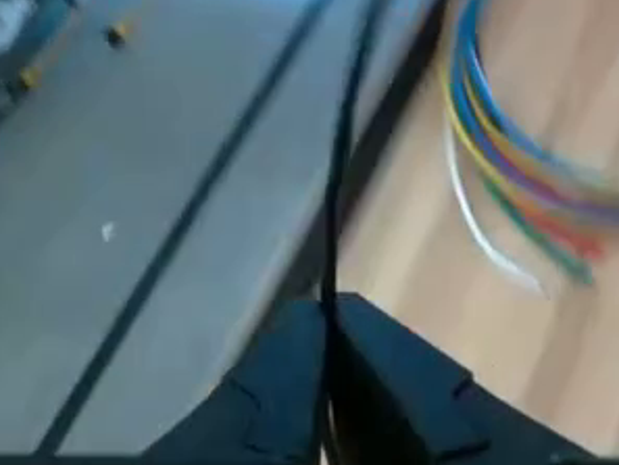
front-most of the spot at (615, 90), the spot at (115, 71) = The spot at (615, 90).
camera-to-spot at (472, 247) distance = 383 millimeters.
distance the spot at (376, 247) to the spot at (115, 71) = 2350 millimeters.
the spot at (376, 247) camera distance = 415 millimeters.
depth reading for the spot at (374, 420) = 79 millimeters.
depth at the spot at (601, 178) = 365 millimeters.
